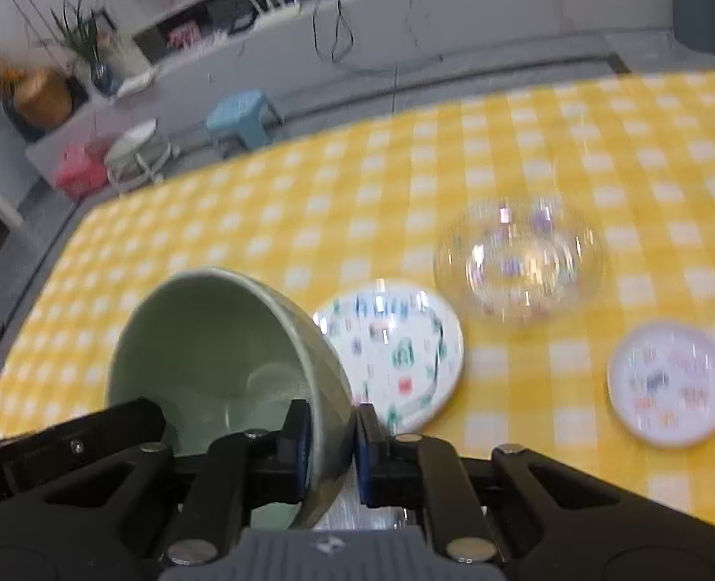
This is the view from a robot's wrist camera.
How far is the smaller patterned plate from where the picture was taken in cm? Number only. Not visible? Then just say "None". 28
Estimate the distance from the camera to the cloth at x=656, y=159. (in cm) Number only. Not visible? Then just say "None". 41
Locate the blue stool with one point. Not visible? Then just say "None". x=242, y=113
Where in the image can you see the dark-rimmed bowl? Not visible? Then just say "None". None
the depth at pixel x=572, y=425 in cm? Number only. 29
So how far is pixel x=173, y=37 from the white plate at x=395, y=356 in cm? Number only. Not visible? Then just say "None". 210
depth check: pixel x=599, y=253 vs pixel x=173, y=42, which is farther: pixel x=173, y=42
